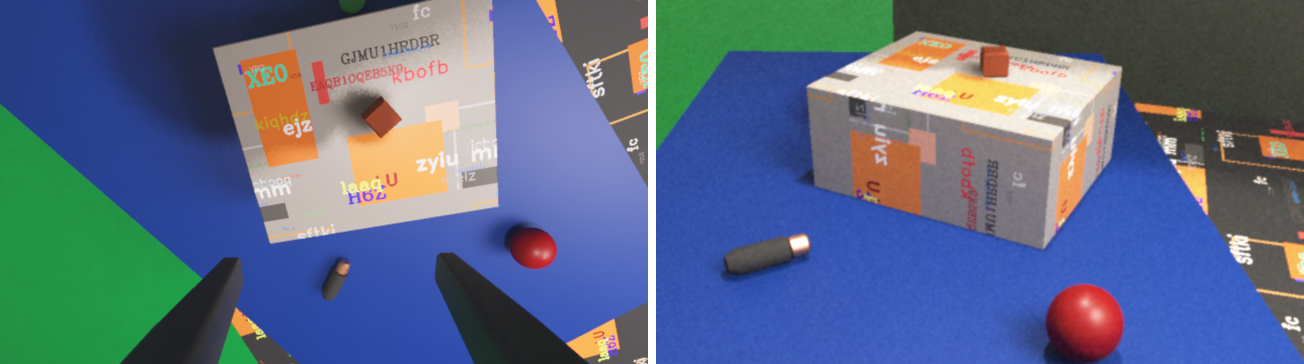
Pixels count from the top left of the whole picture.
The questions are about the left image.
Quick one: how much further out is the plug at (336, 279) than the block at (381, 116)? ~5.8 inches
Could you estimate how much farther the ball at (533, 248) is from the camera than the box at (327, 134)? ~3.1 inches
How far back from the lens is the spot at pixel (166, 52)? ~12.7 inches
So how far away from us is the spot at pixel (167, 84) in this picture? ~13.1 inches
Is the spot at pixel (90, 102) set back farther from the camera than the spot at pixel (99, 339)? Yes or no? no
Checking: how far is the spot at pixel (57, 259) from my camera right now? ~60.8 inches
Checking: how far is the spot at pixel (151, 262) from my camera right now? ~60.4 inches
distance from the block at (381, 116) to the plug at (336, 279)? ~8.3 inches
